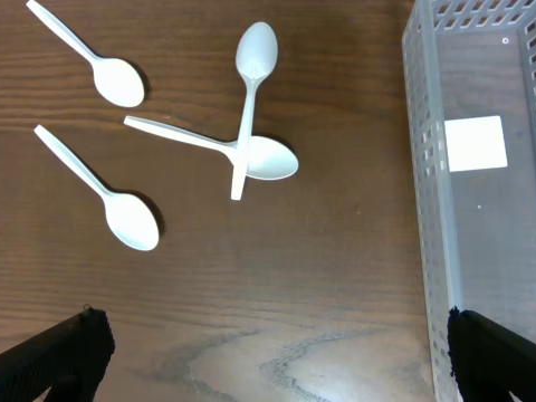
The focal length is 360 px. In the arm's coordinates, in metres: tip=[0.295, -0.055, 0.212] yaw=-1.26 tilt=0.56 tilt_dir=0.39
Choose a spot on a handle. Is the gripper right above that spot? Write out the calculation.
Handle: at (63, 152)
Where the gripper would land: (286, 266)
Gap right in the picture ≈ -0.210 m
Gap up in the picture ≈ 0.103 m
Picture right, in the arm's axes = (cos(yaw), sin(yaw)) = (cos(-1.26), sin(-1.26)) = (0.306, -0.952)
Picture up, in the arm's axes = (-sin(yaw), cos(yaw)) = (0.952, 0.306)
Move = gap right · picture right + gap up · picture up = -0.210 · (0.306, -0.952) + 0.103 · (0.952, 0.306) = (0.034, 0.231) m
New position = tip + move = (0.295, -0.055) + (0.034, 0.231) = (0.329, 0.176) m
Length of the move = √(0.034² + 0.231²) = 0.233 m
Lined up (within 0.02 m)? 0.233 ≥ 0.02, so no
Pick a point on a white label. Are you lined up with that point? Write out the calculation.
White label: at (475, 134)
Where the gripper would land: (286, 266)
Gap right in the picture ≈ 0.163 m
Gap up in the picture ≈ 0.116 m
Picture right, in the arm's axes = (cos(yaw), sin(yaw)) = (cos(-1.26), sin(-1.26)) = (0.306, -0.952)
Picture up, in the arm's axes = (-sin(yaw), cos(yaw)) = (0.952, 0.306)
Move = gap right · picture right + gap up · picture up = 0.163 · (0.306, -0.952) + 0.116 · (0.952, 0.306) = (0.160, -0.120) m
New position = tip + move = (0.295, -0.055) + (0.160, -0.120) = (0.455, -0.175) m
Length of the move = √(0.160² + (-0.120)²) = 0.200 m
Lined up (within 0.02 m)? 0.200 ≥ 0.02, so no
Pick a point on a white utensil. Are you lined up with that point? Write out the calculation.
White utensil: at (130, 217)
Where the gripper would land: (286, 266)
Gap right in the picture ≈ -0.138 m
Gap up in the picture ≈ 0.042 m
Picture right, in the arm's axes = (cos(yaw), sin(yaw)) = (cos(-1.26), sin(-1.26)) = (0.306, -0.952)
Picture up, in the arm's axes = (-sin(yaw), cos(yaw)) = (0.952, 0.306)
Move = gap right · picture right + gap up · picture up = -0.138 · (0.306, -0.952) + 0.042 · (0.952, 0.306) = (-0.002, 0.144) m
New position = tip + move = (0.295, -0.055) + (-0.002, 0.144) = (0.293, 0.089) m
Length of the move = √((-0.002)² + 0.144²) = 0.144 m
Lined up (within 0.02 m)? 0.144 ≥ 0.02, so no
